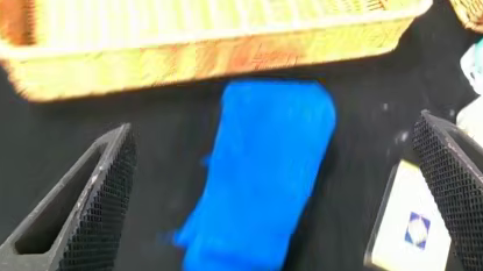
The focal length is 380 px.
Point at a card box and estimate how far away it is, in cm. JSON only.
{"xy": [413, 241], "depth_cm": 31.2}
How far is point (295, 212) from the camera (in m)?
0.284
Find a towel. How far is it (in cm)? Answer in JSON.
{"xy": [257, 198], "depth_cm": 28.2}
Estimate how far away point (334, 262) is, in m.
0.311
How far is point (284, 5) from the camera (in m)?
0.414
